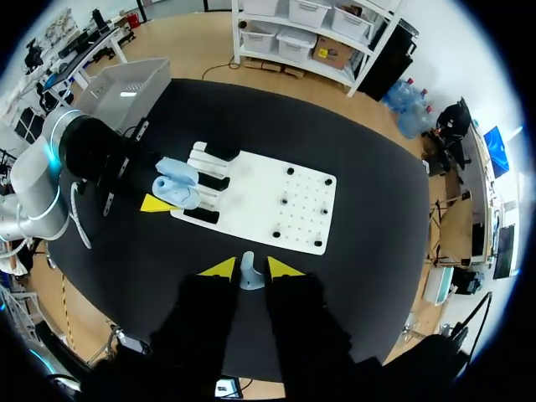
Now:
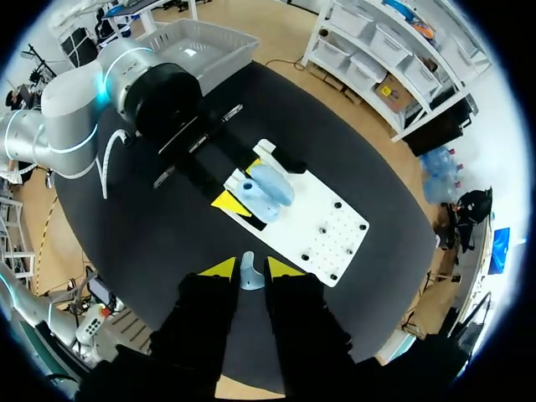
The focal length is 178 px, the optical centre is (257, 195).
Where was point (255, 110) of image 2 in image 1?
[185, 120]
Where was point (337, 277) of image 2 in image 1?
[322, 242]
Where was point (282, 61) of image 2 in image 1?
[218, 67]
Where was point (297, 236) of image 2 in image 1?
[260, 216]
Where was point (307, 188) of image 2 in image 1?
[253, 167]
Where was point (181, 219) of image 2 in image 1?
[153, 241]
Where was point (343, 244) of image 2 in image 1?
[314, 207]
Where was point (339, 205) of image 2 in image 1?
[292, 170]
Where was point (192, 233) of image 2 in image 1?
[165, 250]
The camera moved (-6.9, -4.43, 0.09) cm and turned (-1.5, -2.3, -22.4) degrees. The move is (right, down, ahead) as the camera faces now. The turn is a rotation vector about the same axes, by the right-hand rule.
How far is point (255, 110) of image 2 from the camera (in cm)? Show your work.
Match in image 1: (185, 120)
Lens distortion: too large to triangulate
Depth by eye ≈ 35.3 cm
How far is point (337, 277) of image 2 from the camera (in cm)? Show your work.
Match in image 1: (322, 242)
Lens distortion: too large to triangulate
Depth by eye ≈ 29.7 cm
